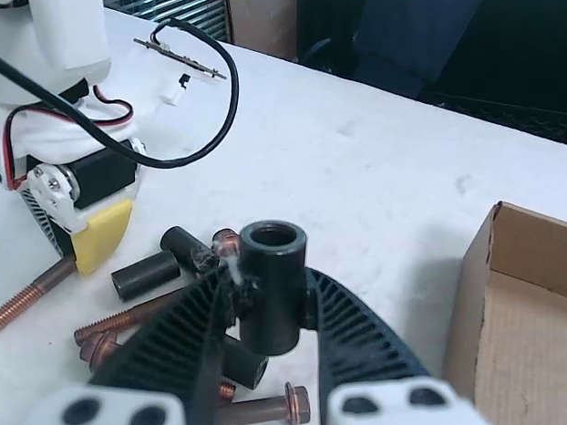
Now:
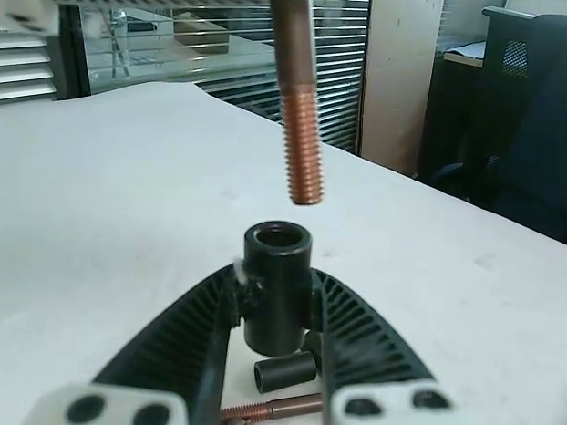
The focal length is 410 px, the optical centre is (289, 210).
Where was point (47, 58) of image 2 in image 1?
out of view
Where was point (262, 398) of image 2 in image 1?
[125, 306]
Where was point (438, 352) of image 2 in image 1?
[304, 222]
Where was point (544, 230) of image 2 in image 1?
[403, 91]
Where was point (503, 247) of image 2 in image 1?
[363, 113]
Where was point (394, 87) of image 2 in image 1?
out of view
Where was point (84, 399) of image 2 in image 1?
on the gripper
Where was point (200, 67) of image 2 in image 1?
out of view
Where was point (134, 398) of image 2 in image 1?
on the gripper
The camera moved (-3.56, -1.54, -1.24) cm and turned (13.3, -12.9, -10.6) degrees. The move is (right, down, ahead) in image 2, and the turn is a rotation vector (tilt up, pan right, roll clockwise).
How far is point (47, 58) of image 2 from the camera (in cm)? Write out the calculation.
In image 1: out of view, so can't triangulate
Depth ≈ 62.7 cm
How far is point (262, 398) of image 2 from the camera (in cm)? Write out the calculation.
In image 1: (125, 306)
Lens distortion: small
With the camera's turn undone = (125, 306) rotated by (-13.3, 12.9, 10.6) degrees = (193, 378)
Parallax in x = 193 - 262 = -69 px
Pixels from centre = 193 - 289 = -96 px
Depth = (focal length × move right - pixels from centre × move ahead) / parallax = (410 × (-3.56) - (-96) × (-1.24)) / (-69) = (-1459.6 - 119.04) / (-69) = -1578.64 / (-69) = 22.9 cm
